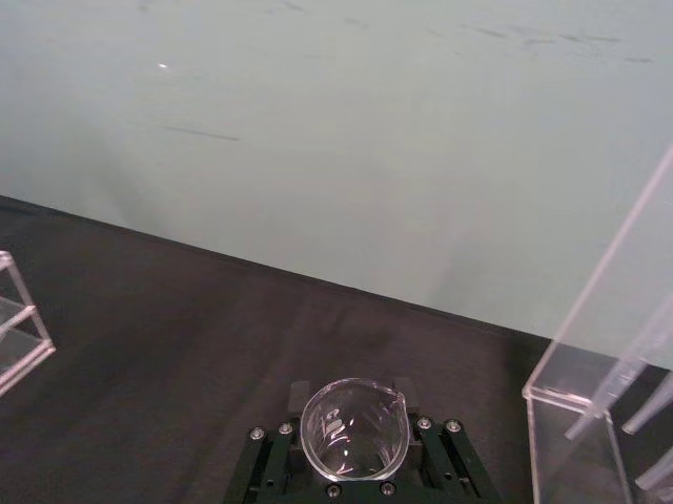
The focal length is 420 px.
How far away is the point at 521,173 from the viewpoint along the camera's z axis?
50.1cm

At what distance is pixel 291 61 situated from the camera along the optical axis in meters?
0.515

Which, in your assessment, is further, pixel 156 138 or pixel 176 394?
pixel 156 138

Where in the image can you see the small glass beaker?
[354,429]

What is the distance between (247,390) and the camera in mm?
246

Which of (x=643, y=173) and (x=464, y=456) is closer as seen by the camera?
(x=464, y=456)

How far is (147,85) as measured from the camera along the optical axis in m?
0.602

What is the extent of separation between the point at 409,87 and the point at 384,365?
0.351m

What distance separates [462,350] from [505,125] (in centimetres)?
30.7

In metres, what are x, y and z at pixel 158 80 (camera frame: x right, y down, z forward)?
(-0.253, -0.249, 0.591)

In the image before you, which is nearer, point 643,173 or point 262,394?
point 262,394

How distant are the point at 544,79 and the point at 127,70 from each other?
554mm

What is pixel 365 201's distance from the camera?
59.9cm

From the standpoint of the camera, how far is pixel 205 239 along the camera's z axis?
753 millimetres

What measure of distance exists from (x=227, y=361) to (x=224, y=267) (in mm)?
93

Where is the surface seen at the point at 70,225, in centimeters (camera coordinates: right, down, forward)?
(-23.1, -2.5, 36.1)

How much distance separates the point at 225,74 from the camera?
1.814 ft

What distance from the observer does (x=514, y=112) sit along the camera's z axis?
18.23 inches
